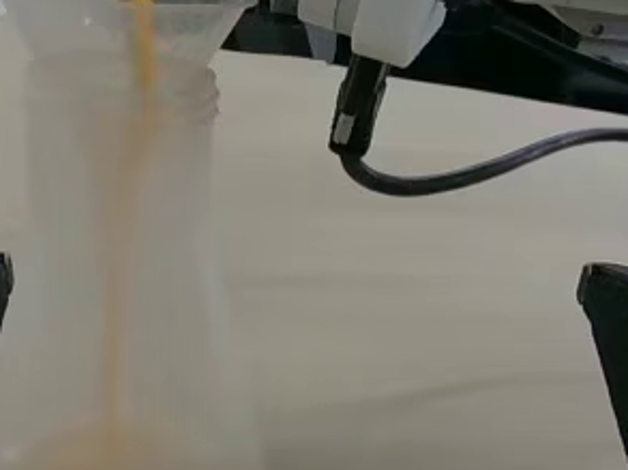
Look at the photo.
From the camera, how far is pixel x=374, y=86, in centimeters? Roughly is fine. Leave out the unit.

23

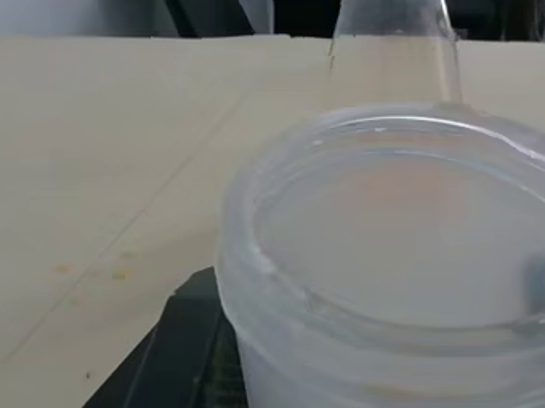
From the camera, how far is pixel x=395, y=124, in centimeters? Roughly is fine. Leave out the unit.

9

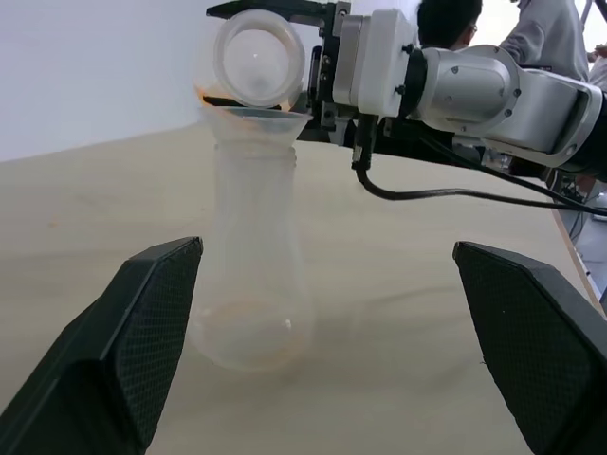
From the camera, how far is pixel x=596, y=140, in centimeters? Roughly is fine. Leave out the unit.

26

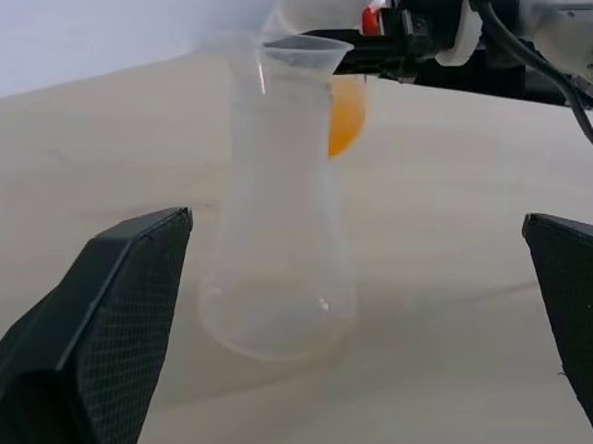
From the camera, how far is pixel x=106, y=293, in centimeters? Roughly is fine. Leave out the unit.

7

